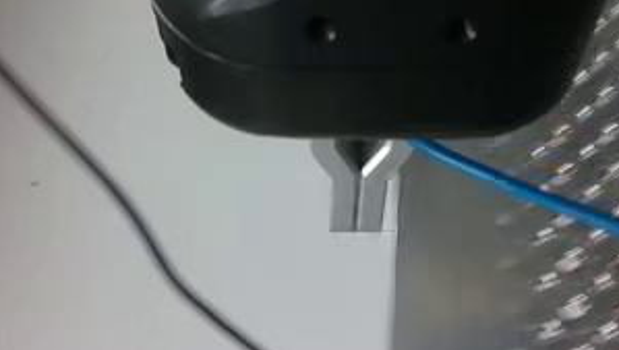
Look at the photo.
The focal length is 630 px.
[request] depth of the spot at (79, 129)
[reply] 0.375 m
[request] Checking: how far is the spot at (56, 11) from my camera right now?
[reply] 0.438 m
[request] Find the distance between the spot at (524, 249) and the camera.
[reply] 0.262 m
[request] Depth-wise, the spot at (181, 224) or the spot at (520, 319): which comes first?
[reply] The spot at (520, 319)
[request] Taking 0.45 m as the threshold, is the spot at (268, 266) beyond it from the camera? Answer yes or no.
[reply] No
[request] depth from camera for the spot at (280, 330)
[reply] 0.279 m
